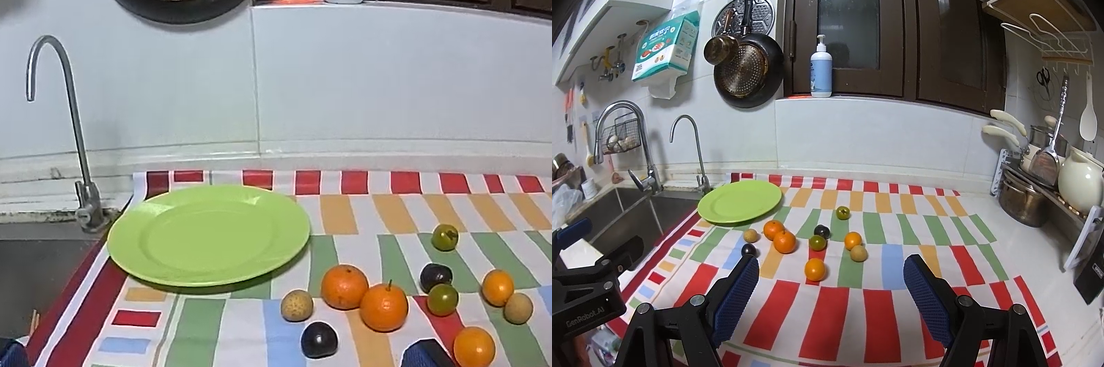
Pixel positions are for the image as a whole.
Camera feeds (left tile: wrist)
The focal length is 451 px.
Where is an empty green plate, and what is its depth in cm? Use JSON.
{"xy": [209, 245], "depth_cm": 48.4}
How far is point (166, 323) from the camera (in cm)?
37.9
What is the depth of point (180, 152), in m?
0.633
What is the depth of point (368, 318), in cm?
34.2
